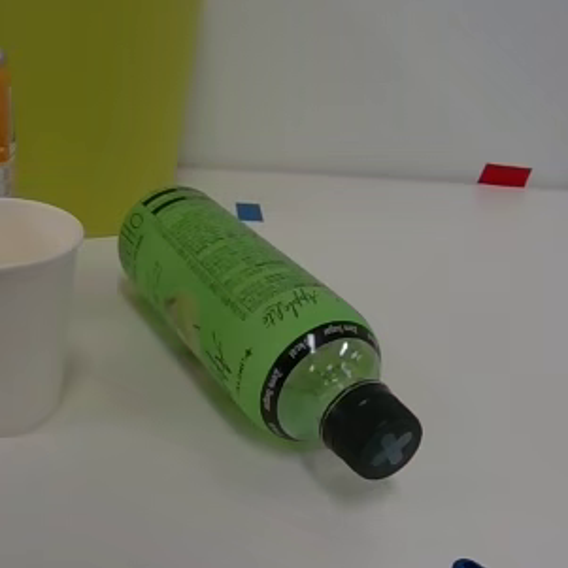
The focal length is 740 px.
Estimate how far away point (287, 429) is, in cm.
29.6
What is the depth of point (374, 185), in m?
0.634
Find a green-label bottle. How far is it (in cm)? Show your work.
Pixel: (285, 350)
Opposite edges: (221, 383), (321, 283)
Apparent size = √((321 - 221)² + (383 - 283)²) = 141 px
Real size ≈ 5.9 cm
Depth = focal length · real size / apparent size = 740 · 5.9 / 141 = 31.0 cm
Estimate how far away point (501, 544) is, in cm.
27.7
